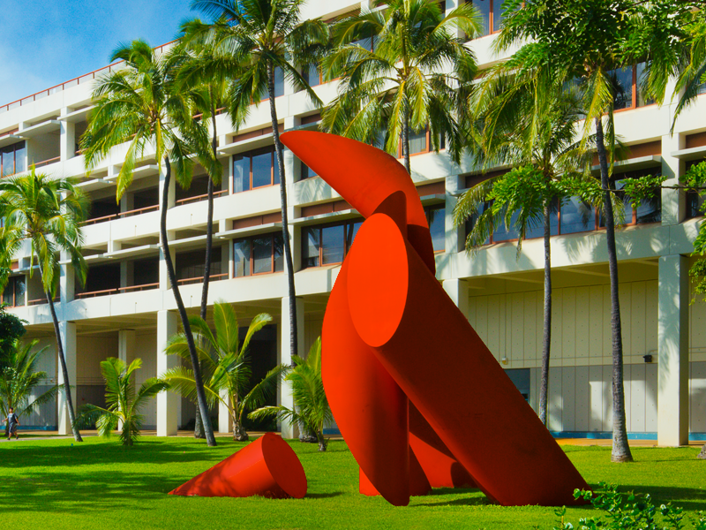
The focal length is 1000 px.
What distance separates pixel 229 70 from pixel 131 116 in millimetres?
3170

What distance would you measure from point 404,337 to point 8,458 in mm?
17044

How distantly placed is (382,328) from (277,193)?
21.9m

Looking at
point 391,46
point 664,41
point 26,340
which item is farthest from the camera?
point 26,340

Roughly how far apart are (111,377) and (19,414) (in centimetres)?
1130

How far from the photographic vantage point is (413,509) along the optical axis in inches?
496

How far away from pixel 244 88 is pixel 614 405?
11974 millimetres

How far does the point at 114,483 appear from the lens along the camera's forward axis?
17113 mm

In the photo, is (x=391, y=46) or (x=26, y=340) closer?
(x=391, y=46)

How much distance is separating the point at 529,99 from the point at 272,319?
12741 millimetres

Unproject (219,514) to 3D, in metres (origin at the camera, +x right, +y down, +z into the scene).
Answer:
(-1.63, 3.04, 12.13)

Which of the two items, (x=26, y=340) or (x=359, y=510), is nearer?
(x=359, y=510)

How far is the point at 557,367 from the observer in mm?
31817

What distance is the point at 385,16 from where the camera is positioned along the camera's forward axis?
26069 millimetres

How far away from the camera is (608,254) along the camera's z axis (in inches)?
965

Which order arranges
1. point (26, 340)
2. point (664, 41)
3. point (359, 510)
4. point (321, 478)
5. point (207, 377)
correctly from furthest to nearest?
1. point (26, 340)
2. point (207, 377)
3. point (321, 478)
4. point (359, 510)
5. point (664, 41)

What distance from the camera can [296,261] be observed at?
32.5m

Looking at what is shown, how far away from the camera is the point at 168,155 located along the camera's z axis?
30.1 metres

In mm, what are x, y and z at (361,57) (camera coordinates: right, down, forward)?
(186, -5265, 25776)

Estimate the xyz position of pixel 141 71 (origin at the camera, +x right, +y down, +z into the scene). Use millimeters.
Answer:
(-5881, -5396, 27472)

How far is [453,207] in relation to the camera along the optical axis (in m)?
29.0

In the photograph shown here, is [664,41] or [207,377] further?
[207,377]

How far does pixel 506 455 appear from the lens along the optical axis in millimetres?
11460
